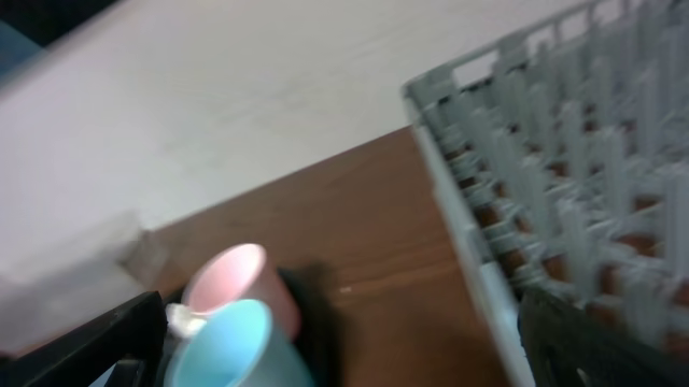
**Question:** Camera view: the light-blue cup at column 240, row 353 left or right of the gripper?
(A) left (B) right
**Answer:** A

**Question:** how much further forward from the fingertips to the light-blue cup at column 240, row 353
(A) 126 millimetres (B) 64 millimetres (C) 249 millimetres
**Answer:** A

